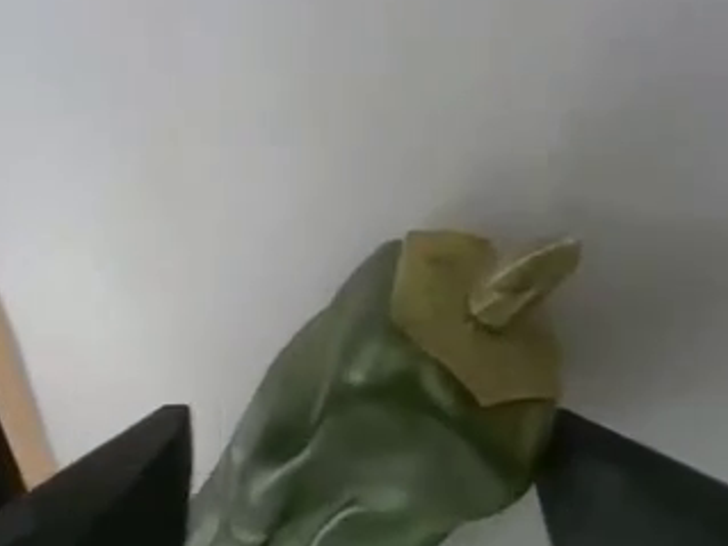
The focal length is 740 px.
**Question:** Quick one: depth of the spot at pixel (195, 243)? (in m)
**Answer:** About 0.134 metres.

**Question:** Depth order question: does the spot at pixel (306, 135) come after the green chili located at (348, 451) going away from the camera?
**Answer:** Yes.

**Question:** What depth does the camera see the spot at pixel (377, 147) at? (in m)
**Answer:** I'd estimate 0.115 metres.

**Question:** Check whether the spot at pixel (341, 531) lies at a greater depth than the spot at pixel (149, 158).
**Answer:** No.

**Question:** Please report the distance between the lens and the spot at pixel (439, 270). (in m)
**Answer:** About 0.099 metres.

**Question:** Tell me the distance between the camera and the spot at pixel (514, 215). (in m)
**Answer:** Approximately 0.113 metres.

